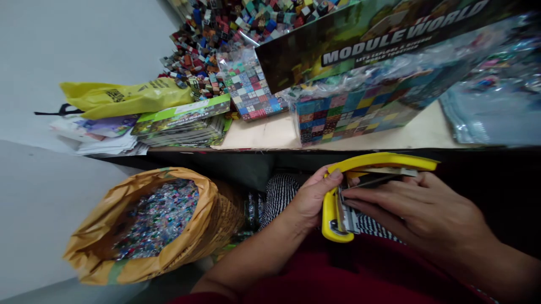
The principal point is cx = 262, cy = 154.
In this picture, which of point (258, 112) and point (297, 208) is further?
point (258, 112)

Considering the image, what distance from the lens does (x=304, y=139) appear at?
10.12 inches

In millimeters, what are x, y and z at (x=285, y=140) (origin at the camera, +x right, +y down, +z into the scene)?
(54, -43, 318)

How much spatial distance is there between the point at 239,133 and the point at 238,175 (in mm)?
492

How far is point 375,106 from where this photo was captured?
0.193m

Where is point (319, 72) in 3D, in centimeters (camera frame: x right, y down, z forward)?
(6.2, -11.8, 14.6)

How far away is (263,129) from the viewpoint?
35.3cm

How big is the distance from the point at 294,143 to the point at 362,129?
0.129 m

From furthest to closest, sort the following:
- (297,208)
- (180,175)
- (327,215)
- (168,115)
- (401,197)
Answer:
(180,175) > (168,115) > (297,208) > (327,215) > (401,197)

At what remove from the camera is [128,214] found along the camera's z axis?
53.0cm

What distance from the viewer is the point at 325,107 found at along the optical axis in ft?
0.587

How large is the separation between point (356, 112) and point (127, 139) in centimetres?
61.4

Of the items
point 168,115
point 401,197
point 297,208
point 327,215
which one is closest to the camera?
point 401,197

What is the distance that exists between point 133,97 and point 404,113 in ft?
2.113

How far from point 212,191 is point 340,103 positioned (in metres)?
0.448

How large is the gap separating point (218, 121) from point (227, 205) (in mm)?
489

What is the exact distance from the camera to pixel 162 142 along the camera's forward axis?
1.388 feet

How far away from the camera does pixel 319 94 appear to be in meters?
0.156

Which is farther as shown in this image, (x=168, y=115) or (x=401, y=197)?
(x=168, y=115)

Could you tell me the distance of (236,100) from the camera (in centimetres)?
34.2

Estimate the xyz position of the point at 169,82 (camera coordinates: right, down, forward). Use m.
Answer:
(-0.321, -0.326, 0.461)

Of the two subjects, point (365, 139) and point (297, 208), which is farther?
point (365, 139)

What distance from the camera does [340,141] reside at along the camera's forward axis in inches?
10.94
